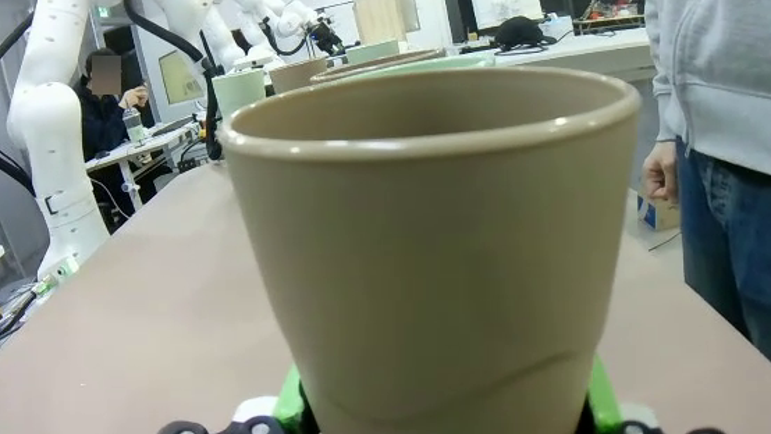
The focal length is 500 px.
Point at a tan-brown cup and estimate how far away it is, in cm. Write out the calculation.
Position in the image: (280, 77)
Endpoints: (273, 82), (326, 67)
Apparent size = sqrt((326 - 273)^2 + (82 - 67)^2) = 55 px
Actual size: about 8.2 cm
Distance = focal length * actual size / apparent size = 500 * 8.2 / 55 = 74.5 cm
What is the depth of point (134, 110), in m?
2.47
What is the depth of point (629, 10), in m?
6.27
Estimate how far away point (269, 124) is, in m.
0.10
